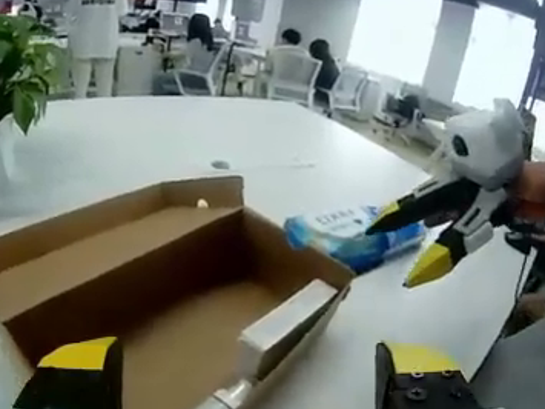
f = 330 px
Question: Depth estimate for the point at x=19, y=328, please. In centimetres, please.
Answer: Depth: 17.7 cm.

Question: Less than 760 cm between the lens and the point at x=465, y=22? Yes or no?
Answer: yes

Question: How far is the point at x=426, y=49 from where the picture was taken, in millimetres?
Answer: I'd estimate 4722 mm.

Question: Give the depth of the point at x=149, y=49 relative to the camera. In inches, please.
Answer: 111.3 in from the camera.

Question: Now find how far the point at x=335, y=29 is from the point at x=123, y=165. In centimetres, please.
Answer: 658.3 cm or so.

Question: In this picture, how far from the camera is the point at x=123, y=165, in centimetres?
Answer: 58.9 cm or so.

